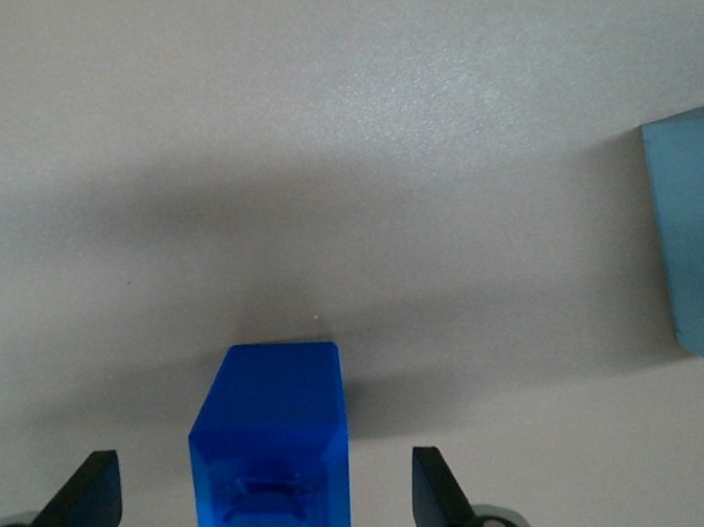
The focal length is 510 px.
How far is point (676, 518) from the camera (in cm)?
22.0
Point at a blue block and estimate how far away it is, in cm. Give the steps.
Pixel: (270, 463)
Edge pixels: (192, 465), (347, 458)
Apparent size = sqrt((347 - 192)^2 + (465 - 458)^2) = 155 px
Physical size: about 4.4 cm
Depth = focal length * physical size / apparent size = 510 * 4.4 / 155 = 14.5 cm
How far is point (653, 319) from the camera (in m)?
0.202
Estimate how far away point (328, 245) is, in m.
0.200
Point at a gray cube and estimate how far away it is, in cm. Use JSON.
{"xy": [687, 232], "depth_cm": 17.5}
